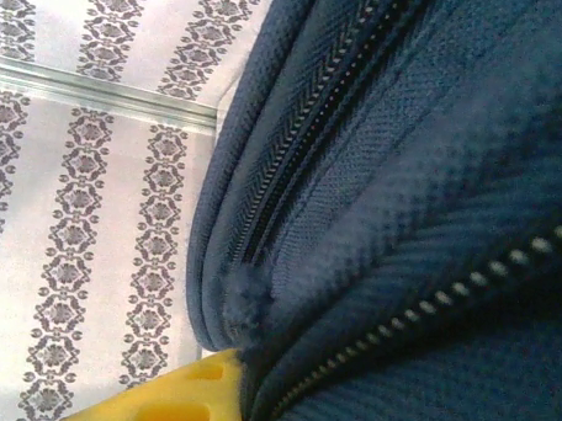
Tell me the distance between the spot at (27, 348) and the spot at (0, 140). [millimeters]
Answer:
318 mm
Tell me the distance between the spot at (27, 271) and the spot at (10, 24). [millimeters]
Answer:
358 mm
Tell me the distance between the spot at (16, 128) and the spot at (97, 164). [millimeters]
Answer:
135 mm
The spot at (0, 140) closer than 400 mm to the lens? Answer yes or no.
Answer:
no
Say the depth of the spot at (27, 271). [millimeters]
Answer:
701 mm
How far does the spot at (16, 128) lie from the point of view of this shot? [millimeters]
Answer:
739 mm
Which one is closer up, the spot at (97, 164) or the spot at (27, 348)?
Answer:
the spot at (27, 348)
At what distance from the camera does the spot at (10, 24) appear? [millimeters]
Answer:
654 mm
